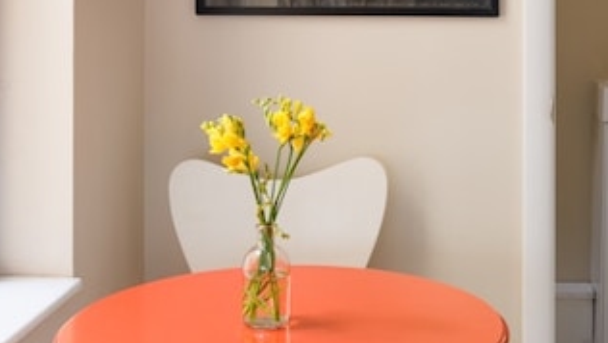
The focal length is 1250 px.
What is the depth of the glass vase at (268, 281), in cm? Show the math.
Opposite edges: (264, 232), (264, 330)
Physical size ≈ 15.1 cm
Size in pixels = 330 - 232 = 98 px
Depth = focal length · physical size / size in pixels = 1250 · 15.1 / 98 = 192.6 cm
